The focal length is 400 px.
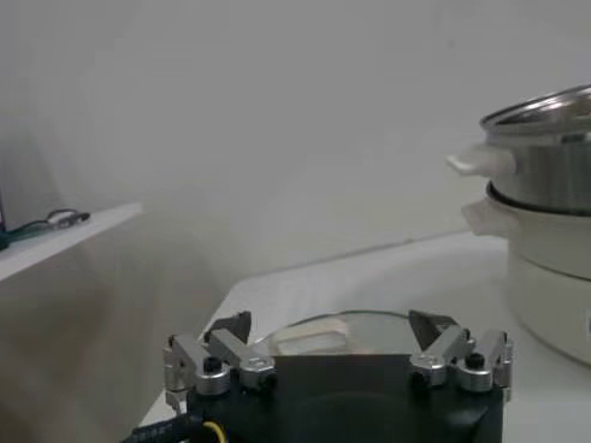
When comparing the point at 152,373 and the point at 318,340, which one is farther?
the point at 152,373

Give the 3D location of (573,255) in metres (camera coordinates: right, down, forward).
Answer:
(0.219, 0.027, 0.301)

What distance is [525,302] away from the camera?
1.244ft

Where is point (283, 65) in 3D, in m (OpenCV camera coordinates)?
(-0.021, -0.271, 0.691)

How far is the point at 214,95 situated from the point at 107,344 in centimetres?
60.8

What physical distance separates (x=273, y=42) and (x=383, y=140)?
25.4 centimetres

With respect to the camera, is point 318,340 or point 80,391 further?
point 80,391

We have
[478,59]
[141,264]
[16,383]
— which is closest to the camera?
[478,59]

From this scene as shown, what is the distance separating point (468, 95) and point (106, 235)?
74.7cm

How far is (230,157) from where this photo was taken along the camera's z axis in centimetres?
74.9

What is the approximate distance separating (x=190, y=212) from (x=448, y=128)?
1.660 feet

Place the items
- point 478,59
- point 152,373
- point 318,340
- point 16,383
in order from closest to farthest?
point 318,340 → point 478,59 → point 152,373 → point 16,383

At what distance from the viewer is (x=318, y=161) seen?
2.379 ft

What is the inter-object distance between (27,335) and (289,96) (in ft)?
2.678

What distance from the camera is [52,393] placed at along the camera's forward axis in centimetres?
96.9

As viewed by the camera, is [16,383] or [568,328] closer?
[568,328]

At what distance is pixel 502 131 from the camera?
1.092 feet

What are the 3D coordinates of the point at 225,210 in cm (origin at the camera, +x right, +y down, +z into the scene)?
(-13.6, -2.2, 77.8)

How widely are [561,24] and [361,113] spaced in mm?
340

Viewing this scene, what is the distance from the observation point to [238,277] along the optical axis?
2.667 ft

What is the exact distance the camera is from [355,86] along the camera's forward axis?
68.1 cm

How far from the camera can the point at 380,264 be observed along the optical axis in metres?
0.675

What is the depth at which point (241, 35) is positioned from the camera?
2.261 feet
